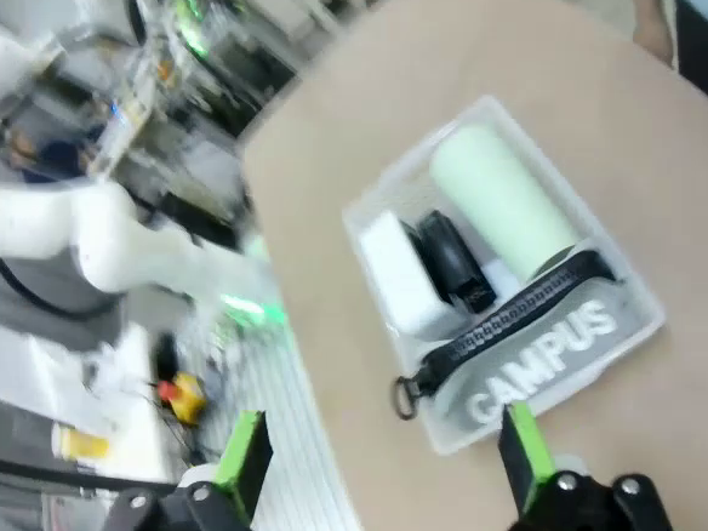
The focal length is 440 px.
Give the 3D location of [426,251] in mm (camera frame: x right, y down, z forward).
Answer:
(78, -15, 467)

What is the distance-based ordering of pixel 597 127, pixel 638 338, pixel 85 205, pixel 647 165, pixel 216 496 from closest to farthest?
pixel 216 496 < pixel 638 338 < pixel 647 165 < pixel 597 127 < pixel 85 205

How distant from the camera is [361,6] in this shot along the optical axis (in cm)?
249.0

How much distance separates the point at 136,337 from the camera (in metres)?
1.04

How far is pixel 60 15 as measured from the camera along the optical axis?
346.6cm

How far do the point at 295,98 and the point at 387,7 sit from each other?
25.5 centimetres

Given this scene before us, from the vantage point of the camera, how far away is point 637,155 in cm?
37.3

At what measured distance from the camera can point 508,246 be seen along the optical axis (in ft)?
1.21

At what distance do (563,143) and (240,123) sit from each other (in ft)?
7.78

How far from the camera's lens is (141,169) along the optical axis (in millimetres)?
2157

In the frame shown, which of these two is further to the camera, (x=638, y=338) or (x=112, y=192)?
(x=112, y=192)

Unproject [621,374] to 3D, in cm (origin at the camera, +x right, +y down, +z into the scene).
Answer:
(23.2, 9.2, 32.2)

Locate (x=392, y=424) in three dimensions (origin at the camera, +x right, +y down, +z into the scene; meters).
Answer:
(0.042, 0.174, 0.456)

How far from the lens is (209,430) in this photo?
2.905ft

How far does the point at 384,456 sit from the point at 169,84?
2045 mm

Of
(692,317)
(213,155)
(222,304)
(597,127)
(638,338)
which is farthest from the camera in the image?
(213,155)

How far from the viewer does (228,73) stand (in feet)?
6.71

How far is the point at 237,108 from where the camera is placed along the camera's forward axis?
2464 millimetres

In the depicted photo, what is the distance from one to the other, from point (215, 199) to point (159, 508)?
249.6 cm

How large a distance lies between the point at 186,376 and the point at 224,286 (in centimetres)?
28.2

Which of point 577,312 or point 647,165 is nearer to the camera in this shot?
point 577,312

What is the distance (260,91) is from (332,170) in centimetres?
181.5
